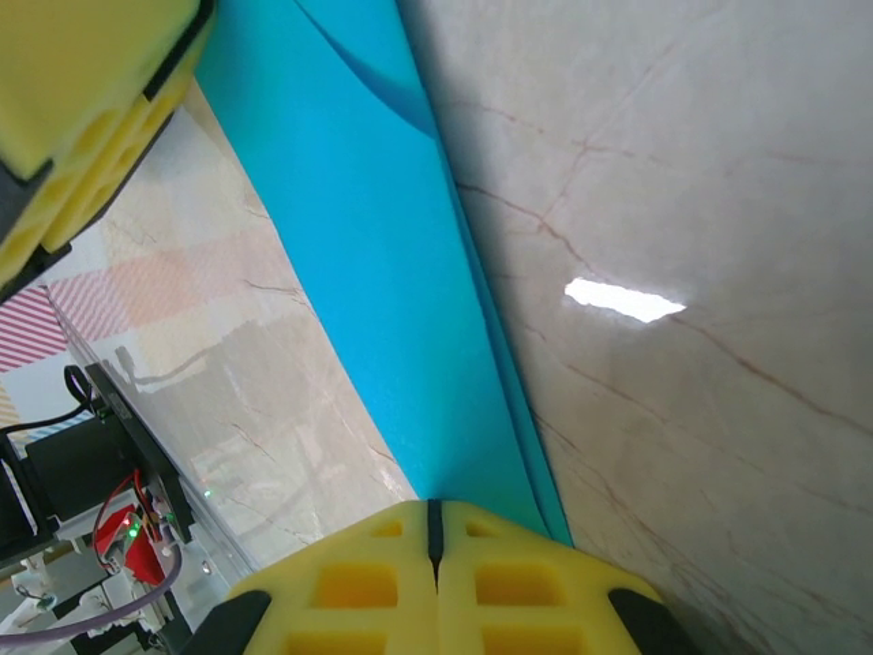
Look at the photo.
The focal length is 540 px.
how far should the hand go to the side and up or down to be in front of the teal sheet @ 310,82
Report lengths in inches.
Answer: Left by 1 inch, up by 3 inches.
